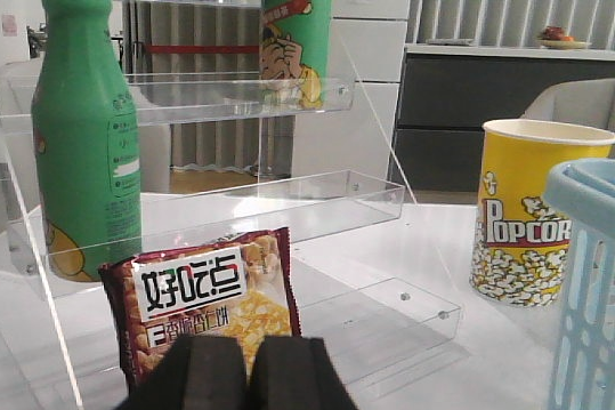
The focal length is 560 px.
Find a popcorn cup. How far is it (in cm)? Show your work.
Pixel: (522, 234)
Edge pixels: (533, 305), (549, 122)
Size in the image = √((549 - 533)² + (305 - 122)²) = 184 px
Real size ≈ 19.6 cm
Distance from the camera = focal length · real size / size in the image = 560 · 19.6 / 184 = 59.7 cm
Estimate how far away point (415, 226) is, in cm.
82.4
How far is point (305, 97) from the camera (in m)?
0.527
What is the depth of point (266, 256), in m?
0.401
